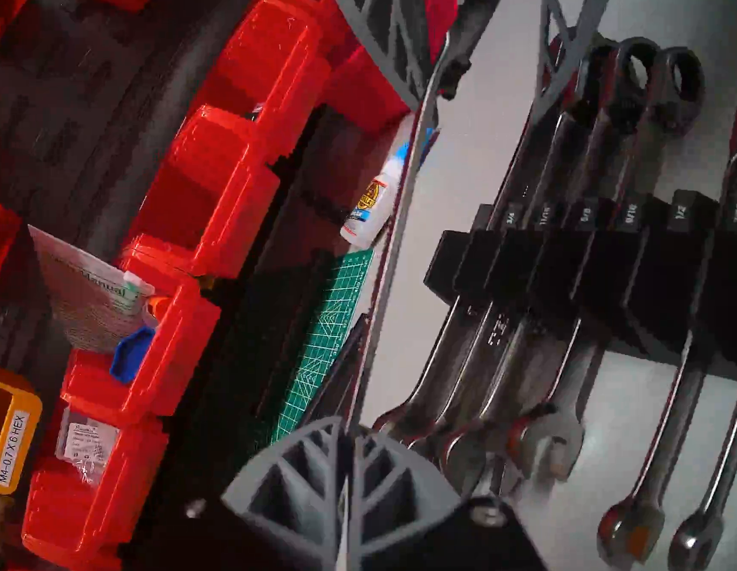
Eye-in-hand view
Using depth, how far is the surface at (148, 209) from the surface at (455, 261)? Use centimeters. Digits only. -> 31.0
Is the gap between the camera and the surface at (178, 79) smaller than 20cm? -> No
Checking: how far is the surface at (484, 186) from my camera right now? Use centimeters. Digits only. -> 25.5
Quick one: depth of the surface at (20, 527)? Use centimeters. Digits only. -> 23.5
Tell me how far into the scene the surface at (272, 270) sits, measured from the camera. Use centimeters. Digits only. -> 47.5
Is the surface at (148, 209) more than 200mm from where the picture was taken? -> Yes
